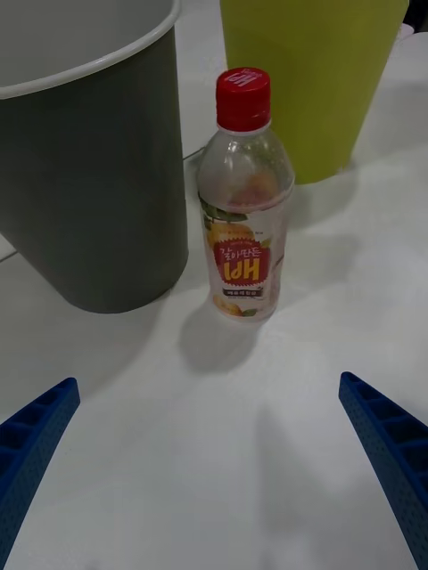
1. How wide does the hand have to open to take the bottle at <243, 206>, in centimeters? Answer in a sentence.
From the image, the width of the bottle at <243, 206> is estimated at 6.0 cm.
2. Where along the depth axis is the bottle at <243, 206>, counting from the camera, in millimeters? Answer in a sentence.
Measured from the camera, the bottle at <243, 206> is 218 mm away.
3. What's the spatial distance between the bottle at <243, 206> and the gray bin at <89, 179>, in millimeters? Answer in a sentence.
The bottle at <243, 206> and the gray bin at <89, 179> sit about 98 mm from each other.
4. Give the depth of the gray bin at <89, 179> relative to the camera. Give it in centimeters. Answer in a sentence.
Along the camera's viewing axis, the gray bin at <89, 179> is 21.9 cm out.
